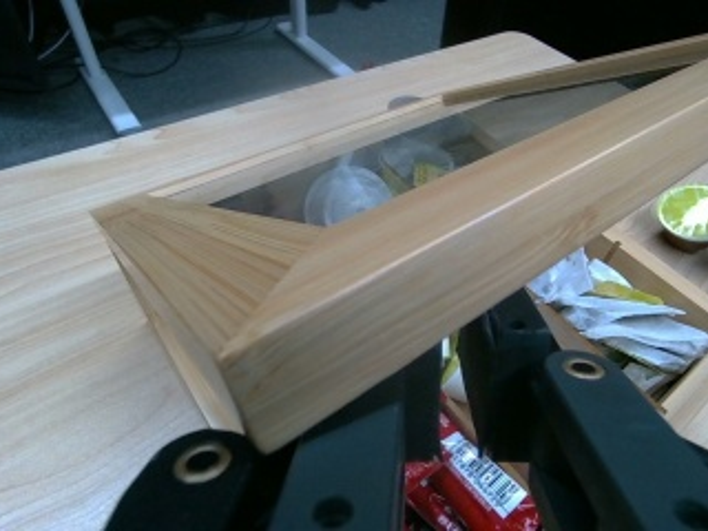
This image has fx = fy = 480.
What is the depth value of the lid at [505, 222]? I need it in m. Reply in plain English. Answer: The distance between the lens and the lid at [505, 222] is 0.072m.
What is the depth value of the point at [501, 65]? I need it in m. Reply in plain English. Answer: The distance between the lens and the point at [501, 65] is 0.535m.
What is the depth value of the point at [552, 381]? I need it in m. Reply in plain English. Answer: The distance between the lens and the point at [552, 381] is 0.067m.
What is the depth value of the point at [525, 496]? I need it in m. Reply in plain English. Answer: The distance between the lens and the point at [525, 496] is 0.163m.
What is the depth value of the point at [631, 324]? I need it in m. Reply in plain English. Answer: The distance between the lens and the point at [631, 324] is 0.216m.
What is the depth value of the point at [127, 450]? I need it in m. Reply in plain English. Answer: The distance between the lens and the point at [127, 450] is 0.246m.
